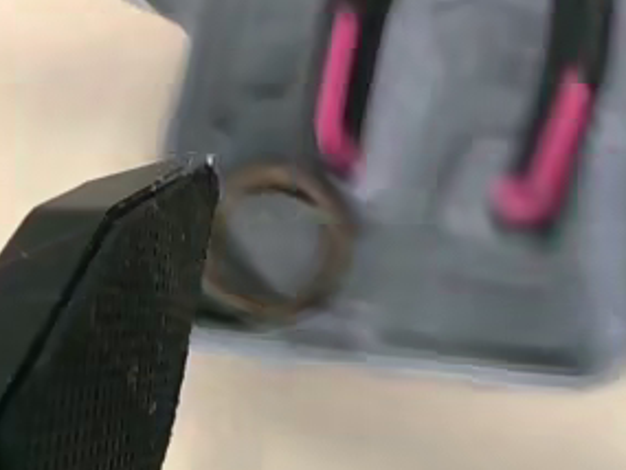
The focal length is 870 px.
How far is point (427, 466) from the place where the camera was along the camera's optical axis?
0.678 feet

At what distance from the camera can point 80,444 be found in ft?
0.23

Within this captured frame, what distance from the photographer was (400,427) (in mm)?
210

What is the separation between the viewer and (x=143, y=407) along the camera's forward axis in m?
0.08

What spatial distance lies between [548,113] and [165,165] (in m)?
0.09

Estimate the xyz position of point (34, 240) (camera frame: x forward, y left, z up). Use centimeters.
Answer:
(7.6, 2.3, 0.0)

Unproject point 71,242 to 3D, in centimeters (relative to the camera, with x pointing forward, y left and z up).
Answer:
(7.5, 2.0, 0.0)

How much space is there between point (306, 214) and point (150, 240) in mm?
138

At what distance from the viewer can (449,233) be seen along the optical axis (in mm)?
221

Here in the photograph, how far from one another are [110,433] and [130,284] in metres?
0.01

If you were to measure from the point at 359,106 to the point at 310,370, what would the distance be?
7.8 cm

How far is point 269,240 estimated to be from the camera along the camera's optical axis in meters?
0.22

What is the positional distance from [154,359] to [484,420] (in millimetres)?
139

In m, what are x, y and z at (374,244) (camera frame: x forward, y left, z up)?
(0.219, -0.016, -0.002)

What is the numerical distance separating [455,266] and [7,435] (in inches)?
6.52

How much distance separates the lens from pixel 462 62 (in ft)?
0.78

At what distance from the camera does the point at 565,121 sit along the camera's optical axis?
155 mm

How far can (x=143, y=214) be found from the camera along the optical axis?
83mm
